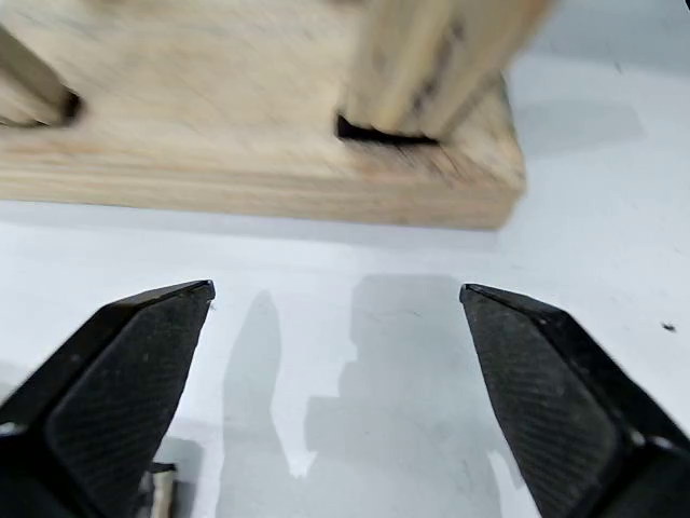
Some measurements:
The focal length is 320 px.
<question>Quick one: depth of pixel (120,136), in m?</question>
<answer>0.127m</answer>
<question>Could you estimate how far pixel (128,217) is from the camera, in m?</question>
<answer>0.145m</answer>
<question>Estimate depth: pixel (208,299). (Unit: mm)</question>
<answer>98mm</answer>
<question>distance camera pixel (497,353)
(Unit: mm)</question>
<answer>80mm</answer>
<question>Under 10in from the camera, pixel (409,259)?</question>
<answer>Yes</answer>
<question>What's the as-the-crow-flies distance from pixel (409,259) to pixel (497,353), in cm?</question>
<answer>6.5cm</answer>
